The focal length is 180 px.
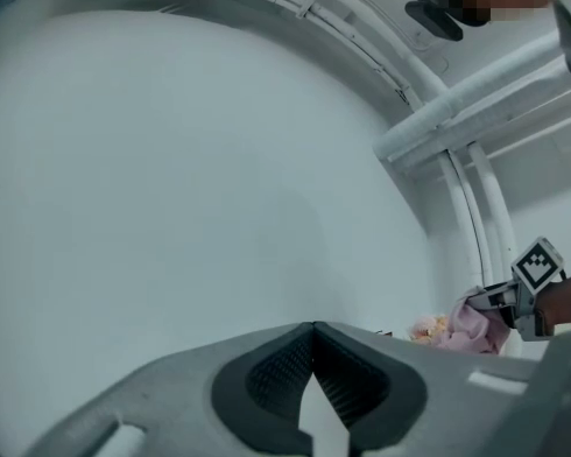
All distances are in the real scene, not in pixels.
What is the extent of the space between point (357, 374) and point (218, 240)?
42.1 cm

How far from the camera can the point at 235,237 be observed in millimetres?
453

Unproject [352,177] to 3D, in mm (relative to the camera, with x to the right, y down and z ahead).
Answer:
(300, -237, 754)

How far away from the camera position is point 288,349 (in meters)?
0.078

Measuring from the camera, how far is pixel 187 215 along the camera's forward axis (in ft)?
1.362

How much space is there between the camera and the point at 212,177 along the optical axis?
1.542ft

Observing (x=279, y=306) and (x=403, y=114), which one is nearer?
(x=279, y=306)

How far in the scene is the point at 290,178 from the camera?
1.925 ft

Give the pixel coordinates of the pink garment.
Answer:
(472, 325)

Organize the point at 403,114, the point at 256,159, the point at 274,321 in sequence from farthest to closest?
the point at 403,114
the point at 256,159
the point at 274,321

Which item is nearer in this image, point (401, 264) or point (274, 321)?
point (274, 321)

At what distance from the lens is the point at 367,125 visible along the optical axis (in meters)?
1.028

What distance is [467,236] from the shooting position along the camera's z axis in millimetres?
611

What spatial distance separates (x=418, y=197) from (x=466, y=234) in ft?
1.825

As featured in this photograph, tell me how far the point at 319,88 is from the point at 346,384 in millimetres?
1245

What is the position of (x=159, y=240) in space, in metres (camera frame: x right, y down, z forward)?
(-0.290, 0.024, 0.371)

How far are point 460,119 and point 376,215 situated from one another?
750mm

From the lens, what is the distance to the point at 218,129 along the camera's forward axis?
51.9cm
